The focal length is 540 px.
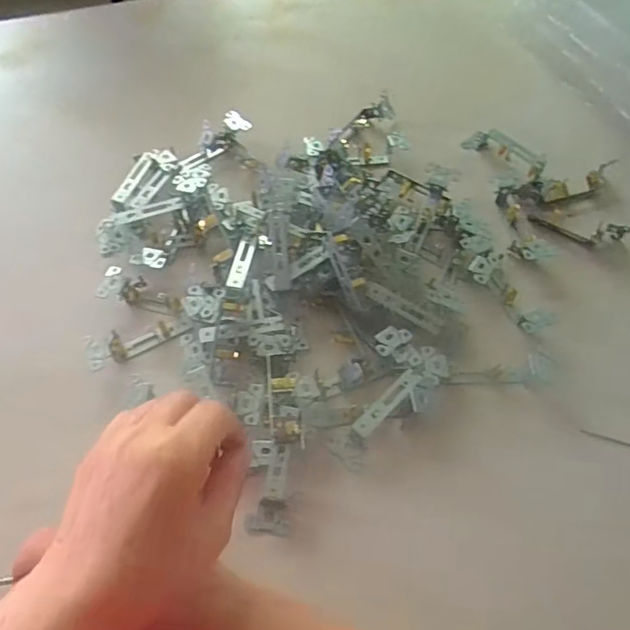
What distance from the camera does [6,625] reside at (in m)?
0.235

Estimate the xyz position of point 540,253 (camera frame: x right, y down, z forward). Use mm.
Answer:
(206, -56, 492)

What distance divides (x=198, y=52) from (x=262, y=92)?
0.325 feet

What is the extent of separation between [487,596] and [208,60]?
636mm

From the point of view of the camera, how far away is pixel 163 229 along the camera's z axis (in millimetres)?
514

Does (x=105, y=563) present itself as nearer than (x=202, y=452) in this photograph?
Yes

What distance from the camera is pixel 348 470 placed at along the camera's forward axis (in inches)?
16.20

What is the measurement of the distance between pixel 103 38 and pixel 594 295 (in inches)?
25.11

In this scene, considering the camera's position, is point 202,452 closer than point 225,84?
Yes

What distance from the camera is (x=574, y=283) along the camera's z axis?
1.598 feet

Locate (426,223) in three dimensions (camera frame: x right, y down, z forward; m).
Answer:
(0.104, -0.086, 0.505)

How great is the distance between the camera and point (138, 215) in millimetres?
499

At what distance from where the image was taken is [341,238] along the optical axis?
44.7 cm

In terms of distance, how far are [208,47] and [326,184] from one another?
288 mm

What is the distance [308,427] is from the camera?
0.404 meters

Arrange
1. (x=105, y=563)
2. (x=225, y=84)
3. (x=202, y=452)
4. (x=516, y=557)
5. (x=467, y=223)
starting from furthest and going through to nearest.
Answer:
(x=225, y=84) > (x=467, y=223) > (x=516, y=557) > (x=202, y=452) > (x=105, y=563)

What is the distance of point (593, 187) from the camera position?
0.544 meters

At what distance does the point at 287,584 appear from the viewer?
381 mm

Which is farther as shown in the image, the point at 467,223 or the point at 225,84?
the point at 225,84

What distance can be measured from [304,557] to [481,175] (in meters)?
0.396

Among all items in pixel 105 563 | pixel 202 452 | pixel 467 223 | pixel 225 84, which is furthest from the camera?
pixel 225 84

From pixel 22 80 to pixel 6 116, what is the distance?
0.063 m

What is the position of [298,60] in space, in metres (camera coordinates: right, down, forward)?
(-0.021, -0.317, 0.669)
